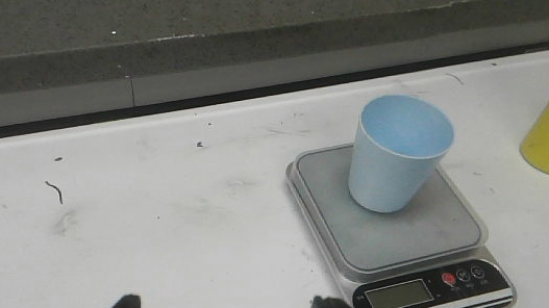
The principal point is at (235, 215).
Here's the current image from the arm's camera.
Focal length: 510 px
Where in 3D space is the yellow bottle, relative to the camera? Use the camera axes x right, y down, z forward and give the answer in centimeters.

(32.4, -7.2, 54.3)

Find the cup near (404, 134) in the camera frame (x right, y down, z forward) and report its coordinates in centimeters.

(14.8, -7.0, 44.8)

